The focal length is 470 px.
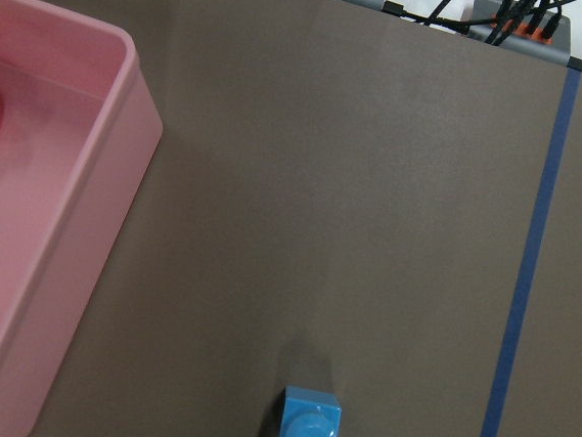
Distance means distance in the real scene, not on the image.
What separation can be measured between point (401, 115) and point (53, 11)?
0.728 feet

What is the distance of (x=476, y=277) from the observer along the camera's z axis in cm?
31.5

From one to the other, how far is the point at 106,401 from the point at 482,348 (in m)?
0.24

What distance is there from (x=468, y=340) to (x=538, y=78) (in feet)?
0.64

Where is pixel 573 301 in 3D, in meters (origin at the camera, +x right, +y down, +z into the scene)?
(0.187, 0.055, 0.313)

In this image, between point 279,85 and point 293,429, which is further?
point 279,85

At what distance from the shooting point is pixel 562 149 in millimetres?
330

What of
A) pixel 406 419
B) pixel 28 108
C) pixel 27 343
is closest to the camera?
pixel 27 343

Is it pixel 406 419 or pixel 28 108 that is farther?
pixel 28 108

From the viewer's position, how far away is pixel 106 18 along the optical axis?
33.9 cm

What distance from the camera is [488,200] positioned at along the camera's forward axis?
1.062 feet

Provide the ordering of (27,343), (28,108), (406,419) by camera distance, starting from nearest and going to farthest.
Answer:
(27,343), (406,419), (28,108)

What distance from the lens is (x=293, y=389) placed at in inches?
11.60

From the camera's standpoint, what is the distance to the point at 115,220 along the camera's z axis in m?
0.30

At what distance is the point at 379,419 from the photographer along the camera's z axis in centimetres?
29.9

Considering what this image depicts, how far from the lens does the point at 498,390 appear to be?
0.30m

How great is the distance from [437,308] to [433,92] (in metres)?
0.15

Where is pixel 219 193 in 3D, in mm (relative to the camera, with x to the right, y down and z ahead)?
(-48, -17, 320)

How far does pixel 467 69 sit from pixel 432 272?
5.91 inches

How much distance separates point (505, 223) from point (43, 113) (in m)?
0.33

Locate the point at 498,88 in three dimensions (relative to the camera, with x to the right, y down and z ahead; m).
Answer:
(0.149, -0.094, 0.337)

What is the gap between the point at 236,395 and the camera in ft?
0.98

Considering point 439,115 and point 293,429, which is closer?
point 293,429
